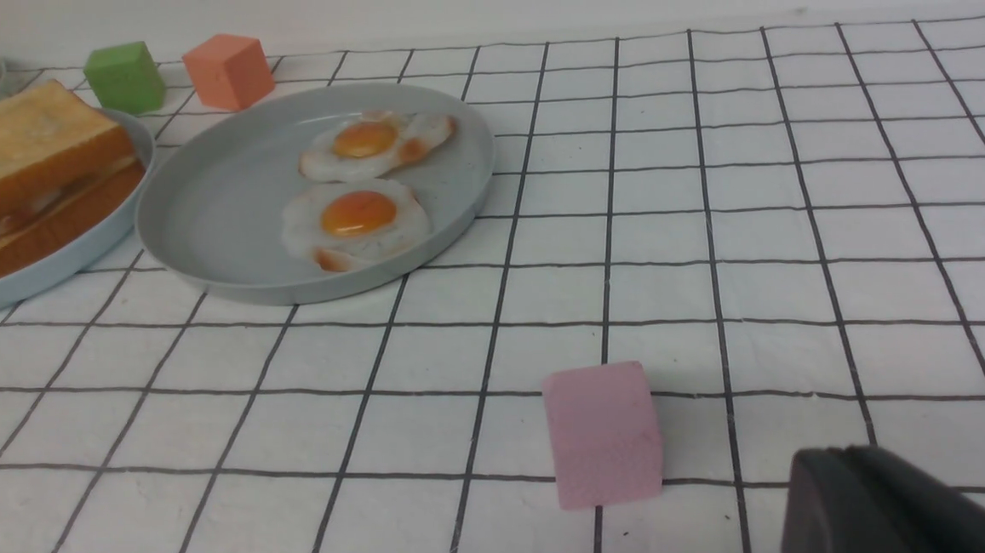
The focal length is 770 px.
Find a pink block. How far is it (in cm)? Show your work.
Position in the image: (604, 432)
Edges: (594, 366), (615, 502)
Span in the image = √((615 - 594)² + (502 - 366)²) = 138 px
True span ≈ 4.7 cm
Depth = focal length · true span / span in the image = 770 · 4.7 / 138 = 26.2 cm
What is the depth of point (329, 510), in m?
0.277
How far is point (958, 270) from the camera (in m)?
0.333
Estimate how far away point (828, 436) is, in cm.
27.8
